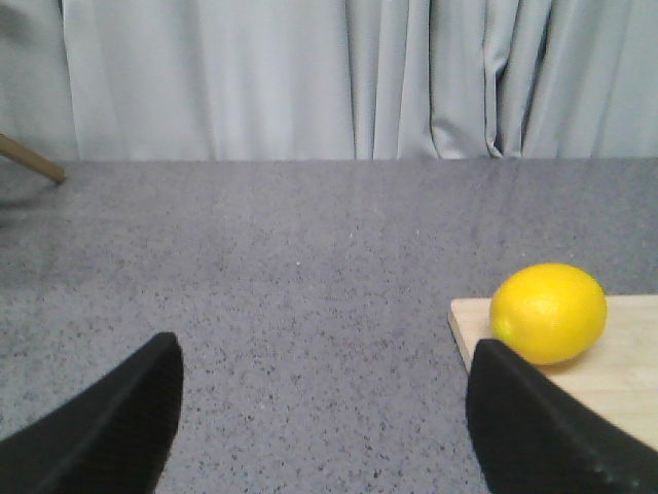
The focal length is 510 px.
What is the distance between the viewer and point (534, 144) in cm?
69.7

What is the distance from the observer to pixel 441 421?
1.107 ft

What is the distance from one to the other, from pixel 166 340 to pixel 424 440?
0.264 metres

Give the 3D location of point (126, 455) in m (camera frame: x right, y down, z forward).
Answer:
(-0.033, 0.037, 0.083)

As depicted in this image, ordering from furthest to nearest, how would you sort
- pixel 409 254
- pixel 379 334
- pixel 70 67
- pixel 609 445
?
1. pixel 70 67
2. pixel 409 254
3. pixel 379 334
4. pixel 609 445

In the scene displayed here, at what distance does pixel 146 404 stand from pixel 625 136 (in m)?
0.793

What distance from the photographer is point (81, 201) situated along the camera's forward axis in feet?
1.960

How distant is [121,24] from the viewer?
604 millimetres

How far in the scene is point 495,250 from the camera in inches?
20.09

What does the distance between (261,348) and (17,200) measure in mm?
394

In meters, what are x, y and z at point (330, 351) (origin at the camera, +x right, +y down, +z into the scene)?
(0.001, 0.096, 0.391)

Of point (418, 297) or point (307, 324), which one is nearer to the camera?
point (307, 324)

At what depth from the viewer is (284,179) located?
0.650m

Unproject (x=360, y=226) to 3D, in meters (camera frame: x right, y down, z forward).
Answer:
(0.033, 0.001, 0.549)

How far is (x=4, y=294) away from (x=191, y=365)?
0.662 feet

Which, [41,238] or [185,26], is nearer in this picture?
[41,238]

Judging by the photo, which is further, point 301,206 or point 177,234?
point 301,206

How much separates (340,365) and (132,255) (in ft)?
0.815

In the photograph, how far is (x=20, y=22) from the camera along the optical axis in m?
0.598

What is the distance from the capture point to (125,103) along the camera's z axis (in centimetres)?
65.4

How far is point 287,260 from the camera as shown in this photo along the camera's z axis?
1.623 ft

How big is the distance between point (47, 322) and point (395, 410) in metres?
0.290

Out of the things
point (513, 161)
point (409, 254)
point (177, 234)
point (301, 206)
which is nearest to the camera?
point (409, 254)
